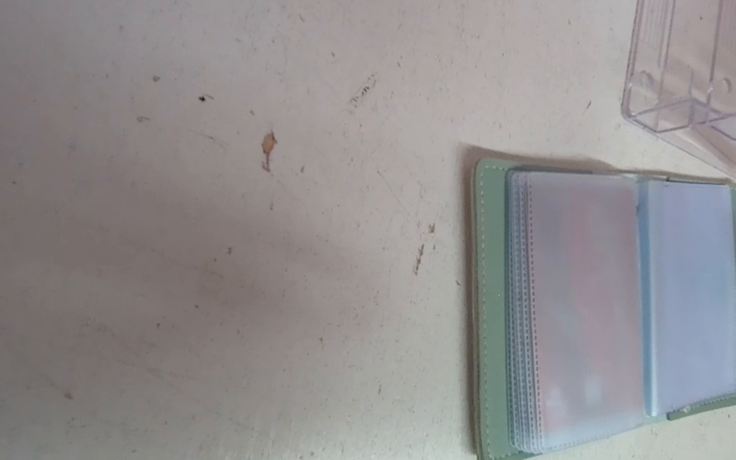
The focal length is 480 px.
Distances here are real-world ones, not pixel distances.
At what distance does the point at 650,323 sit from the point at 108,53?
0.20m

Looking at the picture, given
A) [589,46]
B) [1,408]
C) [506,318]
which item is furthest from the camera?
[589,46]

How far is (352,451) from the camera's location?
156 millimetres

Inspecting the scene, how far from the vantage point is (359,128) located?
0.17 metres

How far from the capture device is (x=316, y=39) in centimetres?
16.5

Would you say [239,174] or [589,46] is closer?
[239,174]

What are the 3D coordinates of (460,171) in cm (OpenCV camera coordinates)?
(3.5, -2.0, 17.5)

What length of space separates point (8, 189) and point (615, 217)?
186 millimetres

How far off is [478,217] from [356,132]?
0.05 metres

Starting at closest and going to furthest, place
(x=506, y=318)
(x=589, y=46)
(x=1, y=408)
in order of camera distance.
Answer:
(x=1, y=408)
(x=506, y=318)
(x=589, y=46)

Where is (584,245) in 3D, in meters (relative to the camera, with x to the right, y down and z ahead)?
(0.084, 0.005, 0.172)

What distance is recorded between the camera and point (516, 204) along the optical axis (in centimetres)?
16.7

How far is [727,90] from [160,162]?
0.832 ft

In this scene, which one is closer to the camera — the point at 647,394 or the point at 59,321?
the point at 59,321

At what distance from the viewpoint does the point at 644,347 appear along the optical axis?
178 mm

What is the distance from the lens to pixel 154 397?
145mm

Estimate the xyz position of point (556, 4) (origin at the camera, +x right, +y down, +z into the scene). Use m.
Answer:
(0.077, -0.086, 0.192)

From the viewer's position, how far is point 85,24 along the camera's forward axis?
0.490 ft

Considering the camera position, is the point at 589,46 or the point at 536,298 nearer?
the point at 536,298

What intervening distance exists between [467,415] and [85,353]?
0.375 feet

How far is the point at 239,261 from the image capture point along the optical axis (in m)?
0.15

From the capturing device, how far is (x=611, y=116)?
197 mm

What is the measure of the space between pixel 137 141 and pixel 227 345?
0.06 meters
